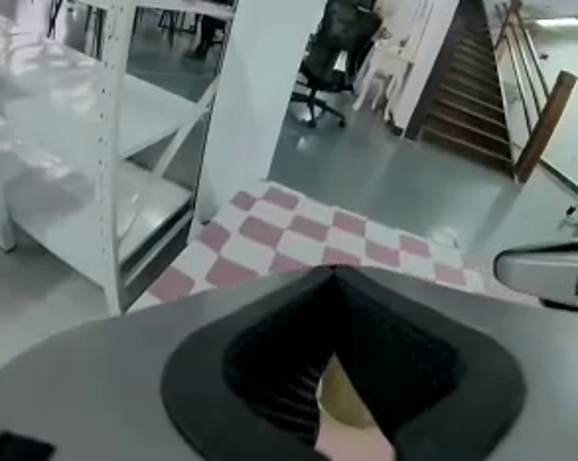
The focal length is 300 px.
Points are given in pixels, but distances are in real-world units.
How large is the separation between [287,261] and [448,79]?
3751 mm

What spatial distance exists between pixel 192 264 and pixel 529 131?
3.593 meters

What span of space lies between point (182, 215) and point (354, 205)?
0.893 m

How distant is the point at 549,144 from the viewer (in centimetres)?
338.9

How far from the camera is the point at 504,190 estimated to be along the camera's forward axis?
2338 mm

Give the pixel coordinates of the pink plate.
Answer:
(356,460)

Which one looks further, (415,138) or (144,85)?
(415,138)

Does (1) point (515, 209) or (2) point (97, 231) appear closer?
(2) point (97, 231)

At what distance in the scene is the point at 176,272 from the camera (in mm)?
497

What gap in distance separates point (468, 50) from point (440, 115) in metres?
1.796

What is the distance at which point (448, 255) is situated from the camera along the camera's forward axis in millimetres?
716

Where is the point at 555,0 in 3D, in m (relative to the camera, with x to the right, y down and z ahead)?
(3.776, -2.901, 2.302)

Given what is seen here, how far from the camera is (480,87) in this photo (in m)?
3.111

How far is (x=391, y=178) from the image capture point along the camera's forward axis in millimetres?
1990

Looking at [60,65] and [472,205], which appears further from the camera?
[472,205]

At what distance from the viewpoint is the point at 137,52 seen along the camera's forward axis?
269.9cm

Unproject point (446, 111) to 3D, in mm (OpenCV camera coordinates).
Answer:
(1785, -1256, 2860)

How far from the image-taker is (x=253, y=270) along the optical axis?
547 mm
